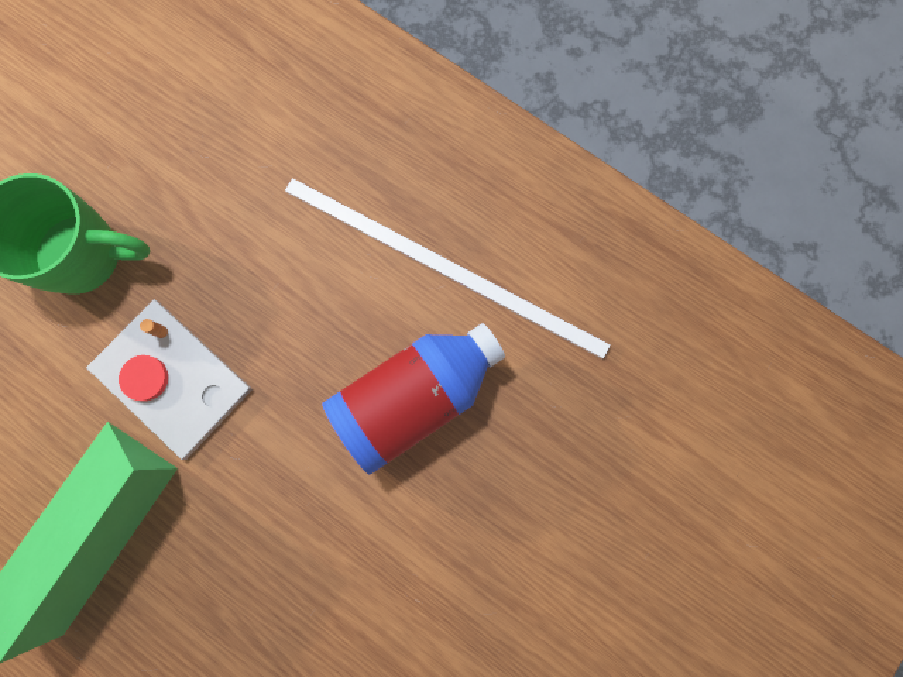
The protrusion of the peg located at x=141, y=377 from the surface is 0.7 centimeters.
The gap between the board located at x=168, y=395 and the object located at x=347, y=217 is 13.2 centimeters.
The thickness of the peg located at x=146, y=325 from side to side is 1.0 centimeters.
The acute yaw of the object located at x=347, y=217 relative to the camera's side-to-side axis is 29°.
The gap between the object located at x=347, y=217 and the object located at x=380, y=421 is 3.2 centimeters.
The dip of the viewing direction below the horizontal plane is 80°.
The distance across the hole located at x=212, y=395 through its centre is 1.6 centimeters.
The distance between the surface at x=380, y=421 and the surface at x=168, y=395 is 17.5 centimeters.
